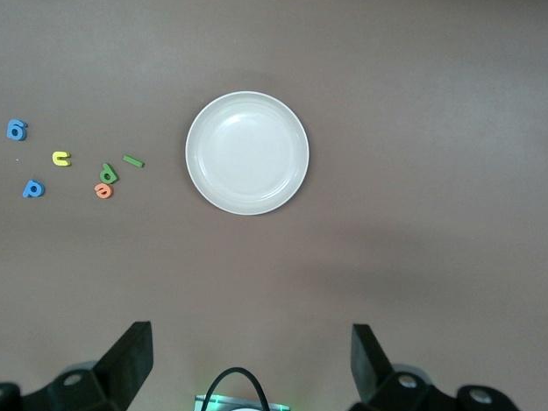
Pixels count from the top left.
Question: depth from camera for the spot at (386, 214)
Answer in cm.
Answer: around 59.8 cm

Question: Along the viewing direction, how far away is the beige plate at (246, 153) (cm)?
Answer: around 56.9 cm

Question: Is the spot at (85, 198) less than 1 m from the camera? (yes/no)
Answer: yes

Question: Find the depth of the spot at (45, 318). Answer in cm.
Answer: around 63.8 cm

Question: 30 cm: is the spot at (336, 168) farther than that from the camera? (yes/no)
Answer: yes

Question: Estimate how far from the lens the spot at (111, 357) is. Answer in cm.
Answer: around 11.9 cm

